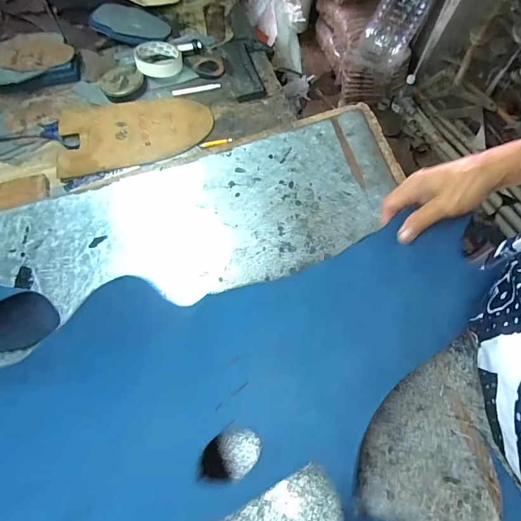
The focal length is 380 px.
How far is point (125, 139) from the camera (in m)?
0.654
